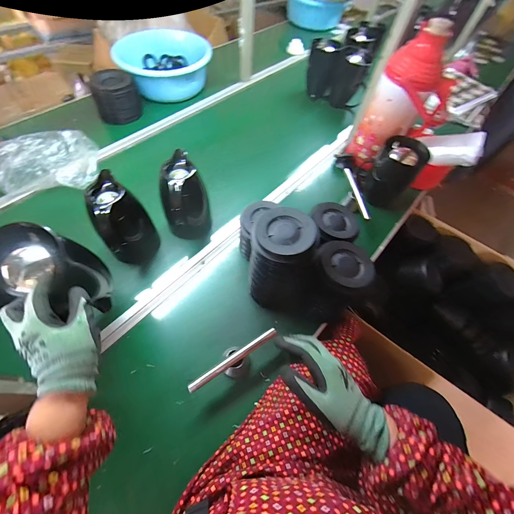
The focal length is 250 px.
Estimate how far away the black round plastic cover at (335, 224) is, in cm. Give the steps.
Endpoints: (314, 222), (358, 222)
Actual size ≈ 10.3 cm
Size in the image = 358 - 314 = 44 px
Depth = focal length × actual size / size in the image = 250 × 10.3 / 44 = 58.5 cm
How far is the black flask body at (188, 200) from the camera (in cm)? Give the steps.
Endpoints: (175, 150), (197, 240)
Actual size ≈ 24.0 cm
Size in the image = √((197 - 175)² + (240 - 150)²) = 93 px
Depth = focal length × actual size / size in the image = 250 × 24.0 / 93 = 64.5 cm
